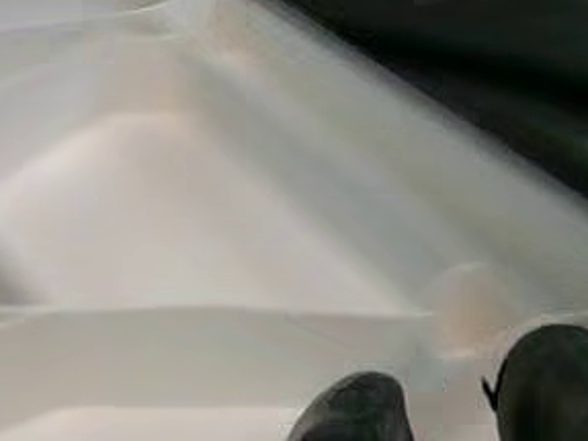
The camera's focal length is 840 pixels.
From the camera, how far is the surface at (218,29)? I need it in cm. Looks like 34.7 centimetres.
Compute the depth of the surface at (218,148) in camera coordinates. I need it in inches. That's 11.9 inches.
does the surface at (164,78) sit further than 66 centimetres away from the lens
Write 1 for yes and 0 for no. 0
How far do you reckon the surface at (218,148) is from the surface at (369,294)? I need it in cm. 9.7 centimetres
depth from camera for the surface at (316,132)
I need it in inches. Roughly 11.4 inches.
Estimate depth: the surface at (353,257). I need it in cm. About 24.9 centimetres from the camera.
